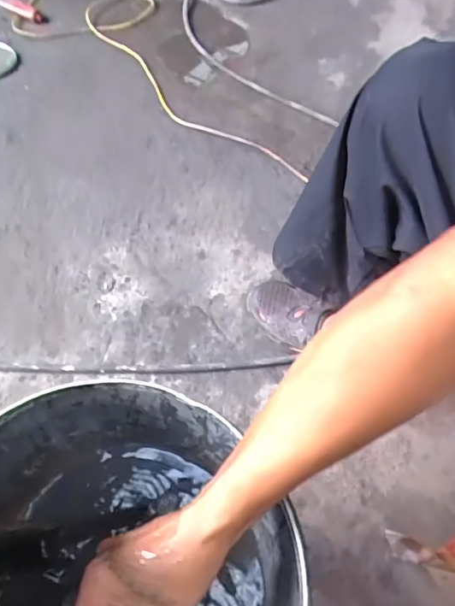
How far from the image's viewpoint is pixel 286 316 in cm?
81.1

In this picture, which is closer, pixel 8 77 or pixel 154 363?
pixel 154 363

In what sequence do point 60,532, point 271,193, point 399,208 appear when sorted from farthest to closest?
1. point 271,193
2. point 60,532
3. point 399,208

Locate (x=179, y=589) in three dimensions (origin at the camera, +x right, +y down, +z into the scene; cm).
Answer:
(-3.4, 20.1, 33.4)

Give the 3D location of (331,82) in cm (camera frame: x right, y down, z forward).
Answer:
(23.1, -49.3, 114.7)

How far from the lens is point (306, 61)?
47.45 inches

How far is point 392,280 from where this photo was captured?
11.73 inches

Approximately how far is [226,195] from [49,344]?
0.465m

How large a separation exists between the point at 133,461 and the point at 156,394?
0.482 feet

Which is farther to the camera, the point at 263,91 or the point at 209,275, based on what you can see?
the point at 263,91

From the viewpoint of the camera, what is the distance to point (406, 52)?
0.428m

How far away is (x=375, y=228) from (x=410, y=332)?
202mm

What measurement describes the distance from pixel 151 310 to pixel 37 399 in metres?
0.474

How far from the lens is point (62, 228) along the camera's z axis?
95.4 centimetres

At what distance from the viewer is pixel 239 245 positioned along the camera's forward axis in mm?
962

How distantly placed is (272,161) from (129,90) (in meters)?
0.396

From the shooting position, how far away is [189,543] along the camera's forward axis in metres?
0.336

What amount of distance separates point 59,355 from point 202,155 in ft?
1.704

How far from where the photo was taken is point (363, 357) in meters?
0.292

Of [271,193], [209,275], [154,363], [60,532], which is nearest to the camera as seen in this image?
[60,532]

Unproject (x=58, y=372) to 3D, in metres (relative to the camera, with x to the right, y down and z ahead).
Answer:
(-0.282, 0.116, 0.805)

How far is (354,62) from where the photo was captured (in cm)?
118.5
